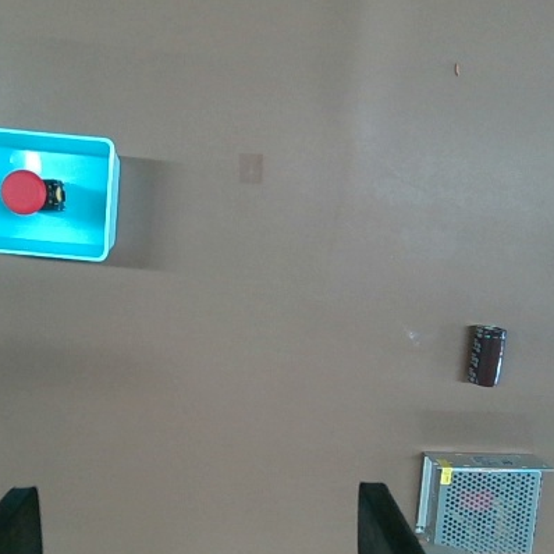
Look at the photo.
Input: Find the left/right offset of the red button at (21, 191) relative to the tips of the gripper. [inches] No need to be exact.
Output: Left by 7 inches
Input: how much further does the gripper need to advance to be level with the red button at (21, 191)
[inches] No need to be exact.
Output: 12 inches
